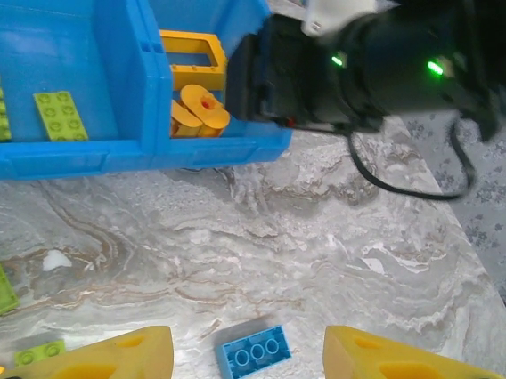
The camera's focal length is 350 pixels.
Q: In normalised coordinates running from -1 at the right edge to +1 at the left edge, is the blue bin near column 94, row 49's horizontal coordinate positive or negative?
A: positive
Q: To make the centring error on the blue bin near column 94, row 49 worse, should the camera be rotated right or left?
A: right
